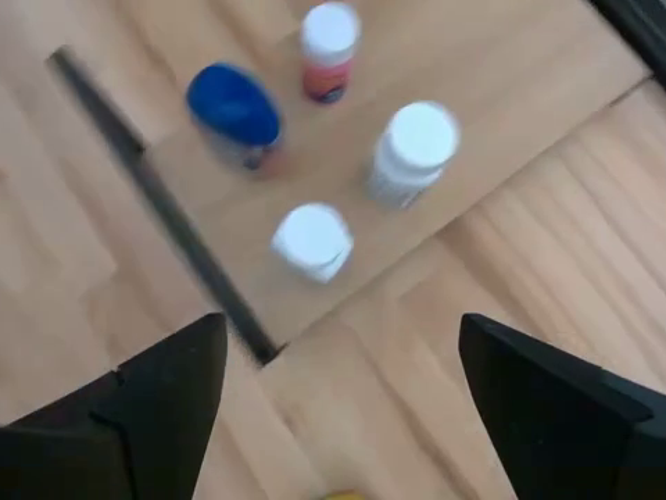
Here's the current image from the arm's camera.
Prompt: How far do you have to raise or lower the gripper, in its own frame, to point straight at the white cap seen at column 332, row 27 (centimeters)? Round it. Answer in JSON. Positive means down.
Response: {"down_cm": -9}

Prompt: fingertips—the white bottle seen at column 418, row 143 distance (centimeters)? Round it. Answer in JSON.
Response: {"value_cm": 20}

Prompt: What forward advance puts the fingertips level with the white cap seen at column 332, row 27 (centimeters)? Round it. Answer in JSON.
Response: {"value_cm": 25}

